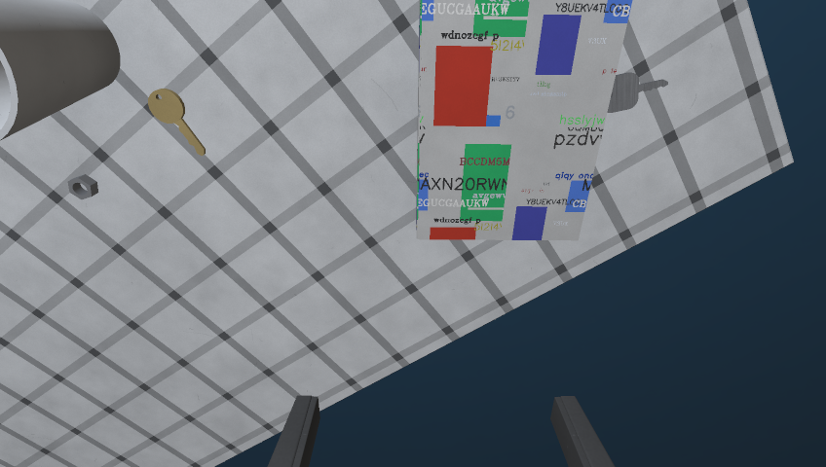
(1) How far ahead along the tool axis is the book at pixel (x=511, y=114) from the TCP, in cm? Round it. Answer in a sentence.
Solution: The axial distance from the jaws to the book at pixel (x=511, y=114) is 18 cm.
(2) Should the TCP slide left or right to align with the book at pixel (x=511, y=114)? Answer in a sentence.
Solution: The side of the gripper that the book at pixel (x=511, y=114) is on is the right.
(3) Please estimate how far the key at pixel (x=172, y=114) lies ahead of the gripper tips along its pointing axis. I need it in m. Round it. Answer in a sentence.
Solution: The axial distance from the jaws to the key at pixel (x=172, y=114) is 0.21 m.
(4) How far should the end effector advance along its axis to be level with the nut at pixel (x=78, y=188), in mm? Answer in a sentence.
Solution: Along the gripper's pointing direction, the nut at pixel (x=78, y=188) lies ahead of the fingertips by 211 mm.
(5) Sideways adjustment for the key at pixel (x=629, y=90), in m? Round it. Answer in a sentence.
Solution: The lateral shift required before the jaws line up with the key at pixel (x=629, y=90) is 0.15 m right.
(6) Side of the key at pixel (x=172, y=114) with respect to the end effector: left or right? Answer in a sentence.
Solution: To bring the tool in line with the key at pixel (x=172, y=114), nudge it left.
